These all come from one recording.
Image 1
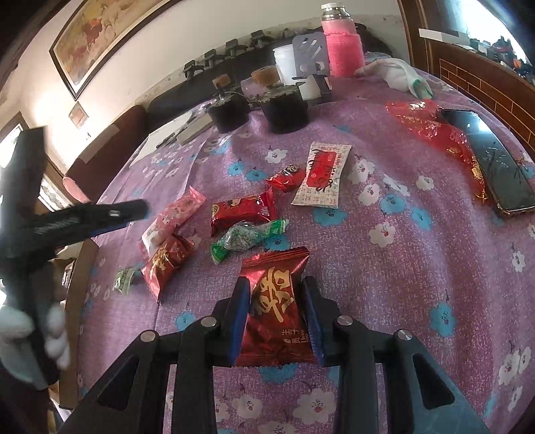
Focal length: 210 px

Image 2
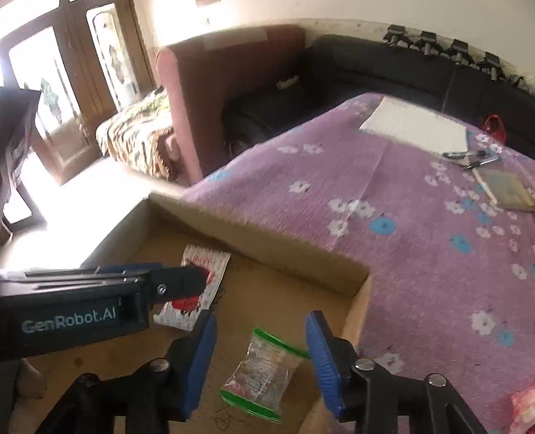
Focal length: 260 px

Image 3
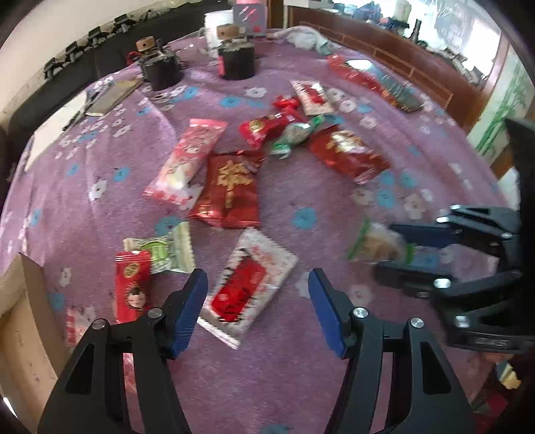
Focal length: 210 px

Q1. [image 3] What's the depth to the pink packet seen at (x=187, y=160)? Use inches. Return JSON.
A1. {"estimate_in": 6.3}

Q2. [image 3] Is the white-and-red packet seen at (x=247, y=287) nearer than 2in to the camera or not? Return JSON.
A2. {"estimate": false}

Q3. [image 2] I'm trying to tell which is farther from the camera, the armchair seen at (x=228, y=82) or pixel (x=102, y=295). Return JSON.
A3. {"estimate": "armchair seen at (x=228, y=82)"}

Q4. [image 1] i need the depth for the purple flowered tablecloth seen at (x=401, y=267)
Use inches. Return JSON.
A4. {"estimate_in": 4.3}

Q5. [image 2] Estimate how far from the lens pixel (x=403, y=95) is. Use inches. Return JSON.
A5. {"estimate_in": 42.8}

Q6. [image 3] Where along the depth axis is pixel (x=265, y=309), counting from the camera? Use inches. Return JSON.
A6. {"estimate_in": 4.9}

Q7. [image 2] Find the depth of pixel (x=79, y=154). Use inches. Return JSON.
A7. {"estimate_in": 87.3}

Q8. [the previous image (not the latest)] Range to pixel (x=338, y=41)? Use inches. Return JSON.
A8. {"estimate_in": 47.1}

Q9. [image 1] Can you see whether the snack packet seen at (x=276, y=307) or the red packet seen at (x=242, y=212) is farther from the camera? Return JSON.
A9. {"estimate": "red packet"}

